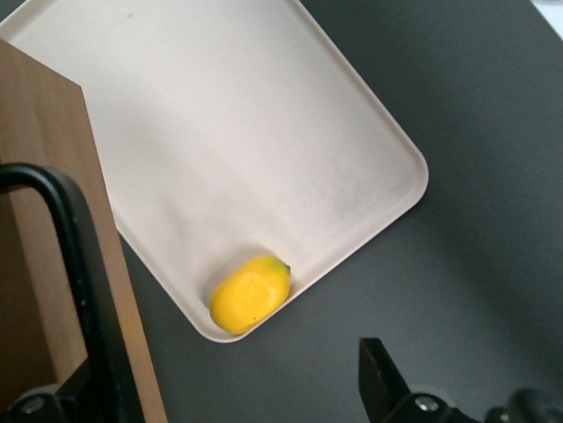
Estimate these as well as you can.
1. Is the lemon at pixel (252, 294) small enough across to fit a 3 inches opening? (yes/no)
Yes
2. Kindly provide the distance between the black handle at pixel (83, 271) and the lemon at pixel (252, 294). (in inches) Just the number.
9.5
3. Which is closer to where the photo was taken from, the black handle at pixel (83, 271) or the lemon at pixel (252, 294)?
black handle
4. length the lemon at pixel (252, 294) please
(in inches) Just the number.
3.3
